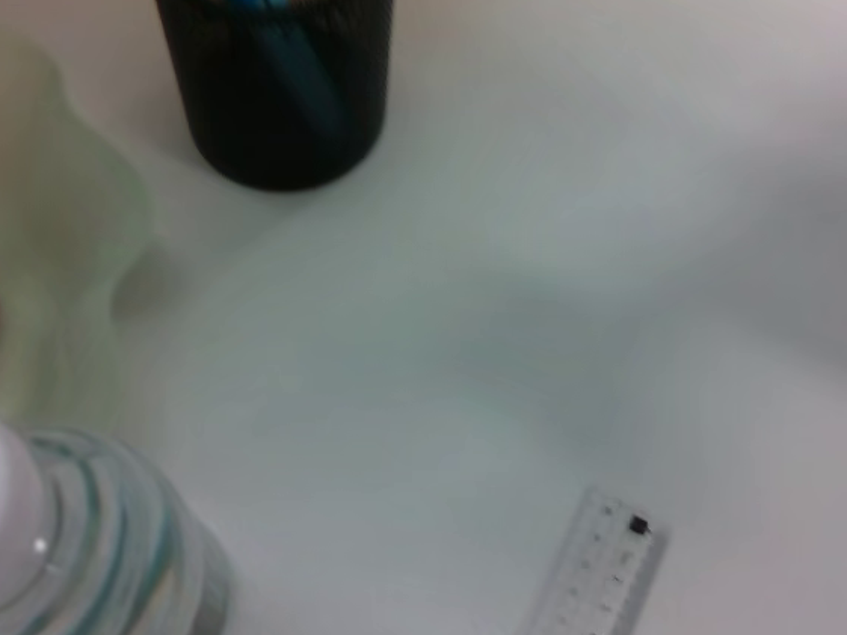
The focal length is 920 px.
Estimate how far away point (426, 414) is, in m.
0.318
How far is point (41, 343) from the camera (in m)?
0.326
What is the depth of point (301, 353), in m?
0.328
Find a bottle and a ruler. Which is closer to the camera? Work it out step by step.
Bottle: pixel (43, 548), depth ≈ 14.7 cm
Ruler: pixel (583, 619), depth ≈ 29.0 cm
Compare the depths: 14.7 < 29.0
Answer: bottle
